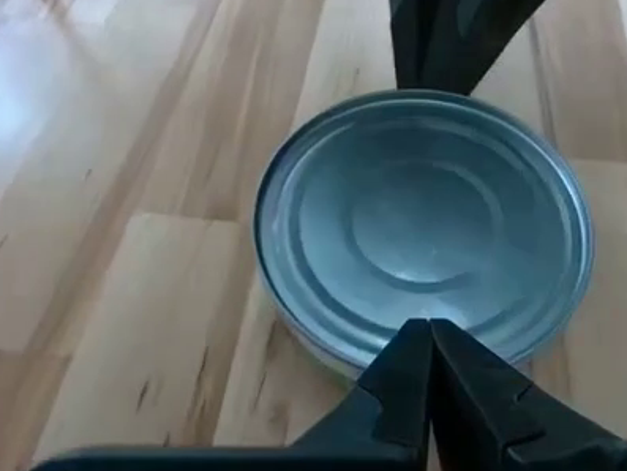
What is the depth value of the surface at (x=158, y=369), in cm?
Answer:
14.7 cm
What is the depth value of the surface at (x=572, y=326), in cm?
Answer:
14.2 cm
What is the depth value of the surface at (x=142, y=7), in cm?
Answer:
23.5 cm
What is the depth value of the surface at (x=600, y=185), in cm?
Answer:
16.8 cm
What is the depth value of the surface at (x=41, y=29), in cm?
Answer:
23.1 cm
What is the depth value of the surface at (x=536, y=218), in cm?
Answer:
12.4 cm
